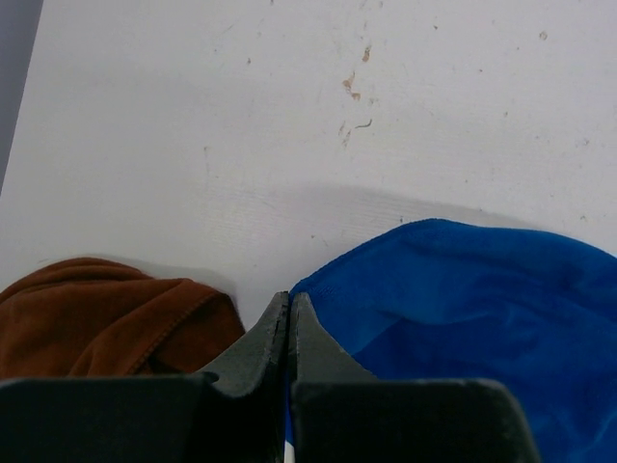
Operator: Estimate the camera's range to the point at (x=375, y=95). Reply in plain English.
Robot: 338 mm.
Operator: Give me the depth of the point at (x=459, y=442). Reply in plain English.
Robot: Depth: 30 mm.
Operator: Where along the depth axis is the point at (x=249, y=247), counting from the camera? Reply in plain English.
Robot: Looks like 327 mm.
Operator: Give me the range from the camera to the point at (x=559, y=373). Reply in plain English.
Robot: Estimated at 291 mm.
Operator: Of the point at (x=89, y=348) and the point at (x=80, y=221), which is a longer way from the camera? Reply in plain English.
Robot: That would be the point at (x=80, y=221).
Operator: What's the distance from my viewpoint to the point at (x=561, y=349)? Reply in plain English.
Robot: Close to 293 mm.
